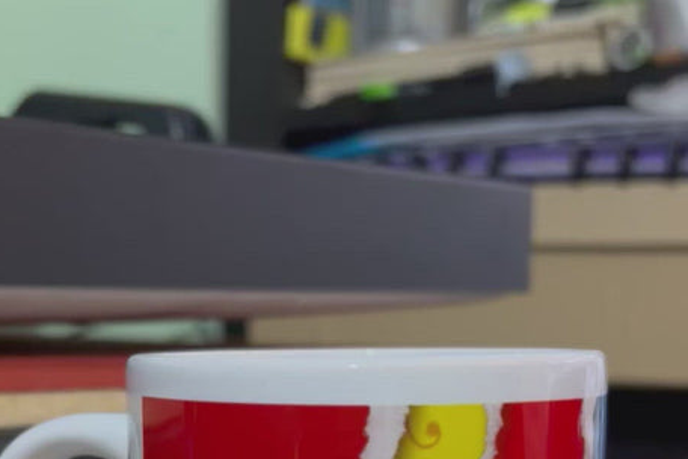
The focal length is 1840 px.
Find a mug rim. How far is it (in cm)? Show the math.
Pixel: (367, 373)
Opposite edges: (127, 373), (602, 373)
Span in the image = 602 - 127 = 475 px
Actual span ≈ 8.1 cm
Depth = focal length * actual span / span in the image = 1840 * 8.1 / 475 = 31.4 cm
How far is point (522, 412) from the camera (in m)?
0.32
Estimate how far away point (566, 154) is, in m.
0.87
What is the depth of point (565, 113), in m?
0.87
